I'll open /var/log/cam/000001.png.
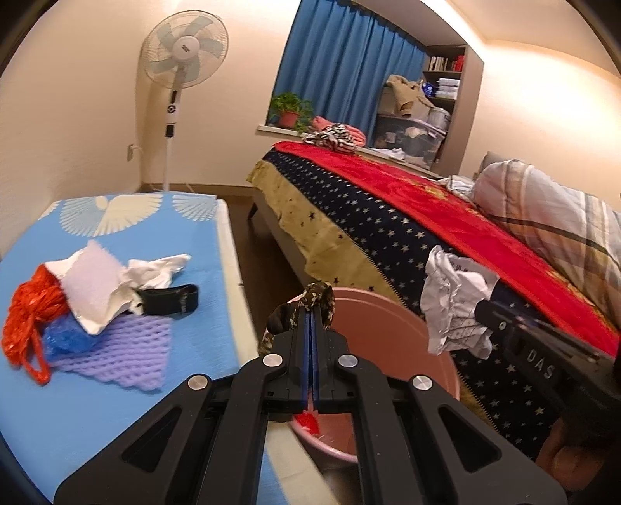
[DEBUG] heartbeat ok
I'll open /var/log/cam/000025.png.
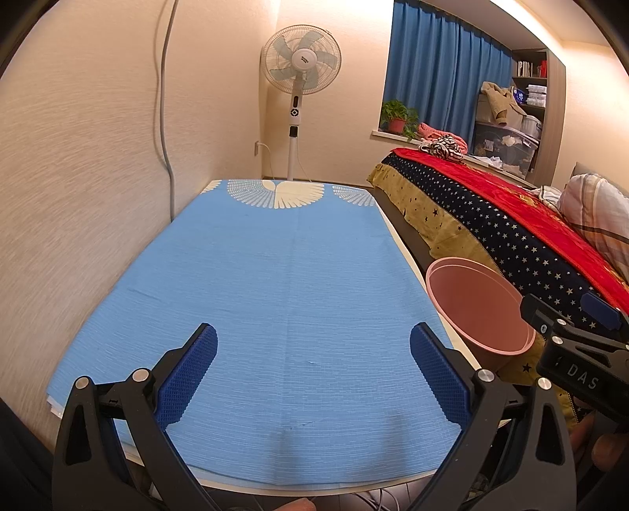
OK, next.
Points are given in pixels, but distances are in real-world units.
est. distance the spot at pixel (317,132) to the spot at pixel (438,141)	842 millimetres
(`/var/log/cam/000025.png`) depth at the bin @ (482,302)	439 millimetres
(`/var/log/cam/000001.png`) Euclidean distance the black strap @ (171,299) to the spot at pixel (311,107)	1930 millimetres
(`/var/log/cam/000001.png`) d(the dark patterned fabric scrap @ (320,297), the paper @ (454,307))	122 millimetres
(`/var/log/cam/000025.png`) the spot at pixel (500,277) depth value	407 millimetres
